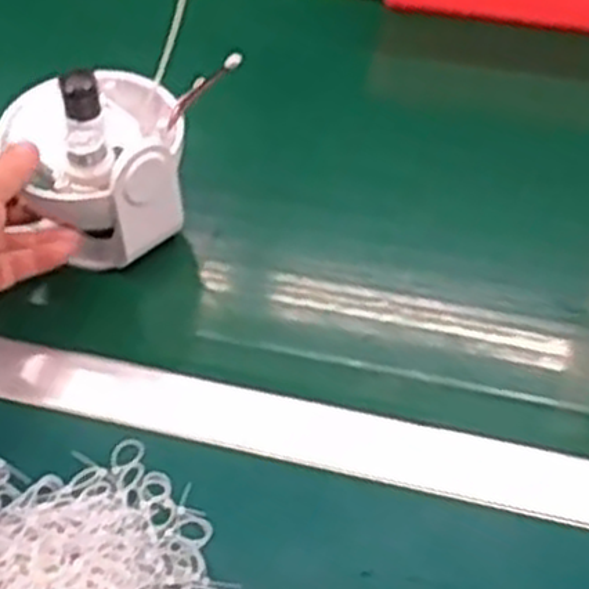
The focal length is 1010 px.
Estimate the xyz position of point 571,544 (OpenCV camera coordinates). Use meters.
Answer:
(0.148, 0.134, 0.541)

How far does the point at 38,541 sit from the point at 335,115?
487mm

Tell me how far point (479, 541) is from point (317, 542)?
86mm

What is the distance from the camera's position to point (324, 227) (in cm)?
77.3

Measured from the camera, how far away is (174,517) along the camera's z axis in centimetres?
53.2

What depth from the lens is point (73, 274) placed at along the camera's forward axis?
0.700 metres

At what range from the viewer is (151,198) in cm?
61.7

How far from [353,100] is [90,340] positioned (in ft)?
1.024

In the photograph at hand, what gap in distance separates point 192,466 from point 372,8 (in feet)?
1.442

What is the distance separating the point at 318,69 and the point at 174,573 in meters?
0.479

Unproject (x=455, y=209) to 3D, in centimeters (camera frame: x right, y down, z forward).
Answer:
(13.8, -7.1, 90.3)

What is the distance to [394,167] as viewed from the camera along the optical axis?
893 millimetres

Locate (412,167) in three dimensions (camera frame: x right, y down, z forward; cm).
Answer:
(9.9, -10.6, 89.2)

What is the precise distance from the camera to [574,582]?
20.50 inches

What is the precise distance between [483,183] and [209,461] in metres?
0.435

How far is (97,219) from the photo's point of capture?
0.617 metres

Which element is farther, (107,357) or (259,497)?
(107,357)

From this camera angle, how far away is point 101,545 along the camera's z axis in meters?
0.507

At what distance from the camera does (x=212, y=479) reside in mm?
553
